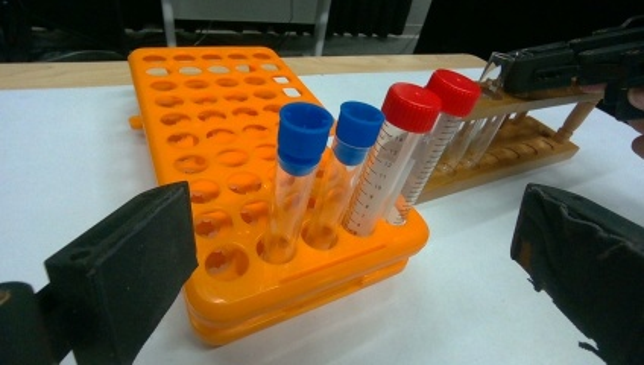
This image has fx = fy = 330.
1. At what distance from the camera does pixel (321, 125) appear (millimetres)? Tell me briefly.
The depth of pixel (321, 125) is 100 millimetres.
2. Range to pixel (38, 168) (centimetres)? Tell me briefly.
The range from the camera to pixel (38, 168) is 22.0 centimetres.
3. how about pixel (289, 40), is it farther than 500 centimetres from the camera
no
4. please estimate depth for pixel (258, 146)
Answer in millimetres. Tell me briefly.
The camera is separated from pixel (258, 146) by 205 millimetres.
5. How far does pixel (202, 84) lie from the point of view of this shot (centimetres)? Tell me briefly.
Along the camera's viewing axis, pixel (202, 84) is 25.0 centimetres out.
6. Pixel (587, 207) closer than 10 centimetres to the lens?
yes
